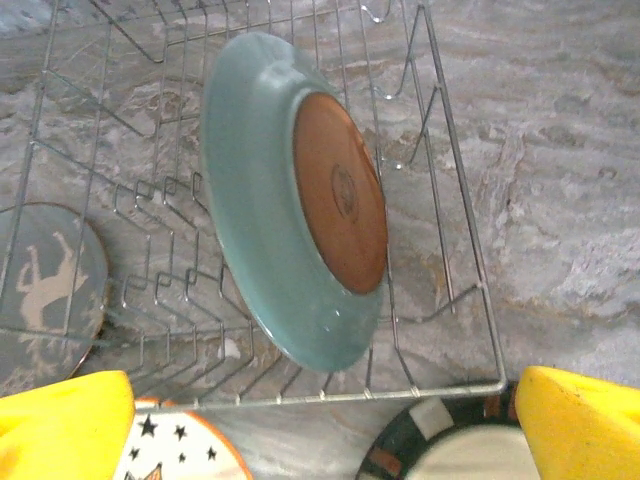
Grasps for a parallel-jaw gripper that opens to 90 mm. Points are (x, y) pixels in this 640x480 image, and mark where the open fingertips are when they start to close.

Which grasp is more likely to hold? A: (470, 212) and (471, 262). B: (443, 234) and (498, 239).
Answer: B

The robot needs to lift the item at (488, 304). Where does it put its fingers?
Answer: [[453, 236], [489, 241]]

